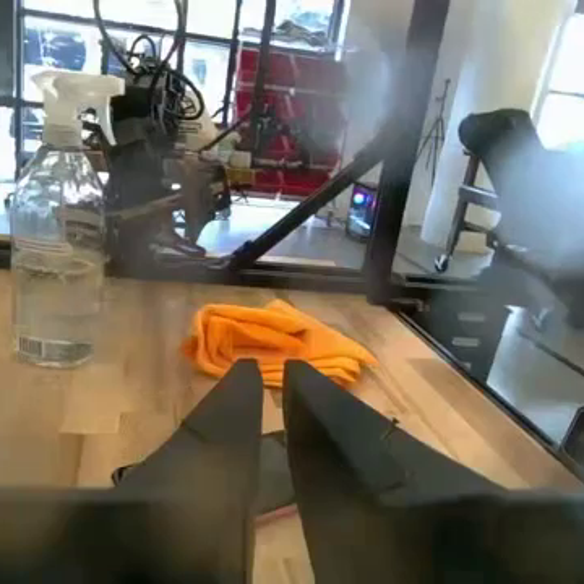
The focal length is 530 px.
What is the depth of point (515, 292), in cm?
74.4
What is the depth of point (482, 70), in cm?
314.0
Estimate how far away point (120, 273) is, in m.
0.769
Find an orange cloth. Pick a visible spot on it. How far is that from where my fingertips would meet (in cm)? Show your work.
Where the fingertips would meet: pixel (276, 389), depth ≈ 11.0 cm
Orange cloth: pixel (273, 334), depth ≈ 52.8 cm
Forward = object depth - fingertip depth = 52.8 - 11.0 = 41.8 cm
Right of the fingertips ≈ 3.5 cm
Down from the fingertips ≈ 1.9 cm
Straight-line distance = sqrt(forward^2 + right^2 + down^2) = sqrt(41.8^2 + 3.5^2 + 1.9^2) = 42.0 cm
